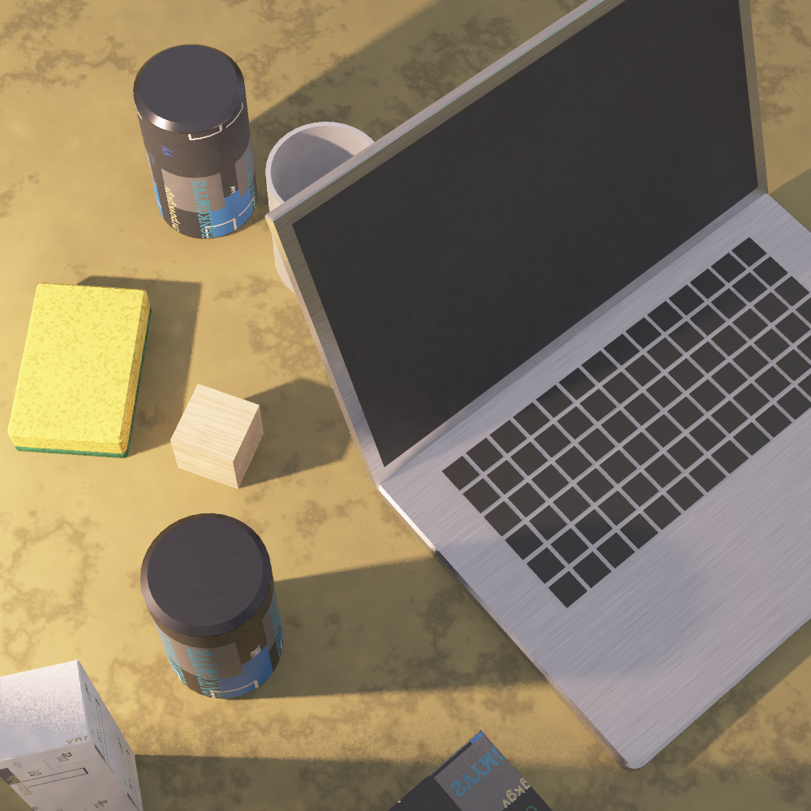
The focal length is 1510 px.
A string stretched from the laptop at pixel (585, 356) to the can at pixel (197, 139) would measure 272 mm.
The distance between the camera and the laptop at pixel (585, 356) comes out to 943 mm.
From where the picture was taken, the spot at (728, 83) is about 926 mm away.
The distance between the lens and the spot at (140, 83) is 894 mm.
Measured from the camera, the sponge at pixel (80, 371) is 917 mm away.
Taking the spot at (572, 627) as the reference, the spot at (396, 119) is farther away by 171 mm.
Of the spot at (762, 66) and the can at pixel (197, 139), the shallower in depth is the can at pixel (197, 139).
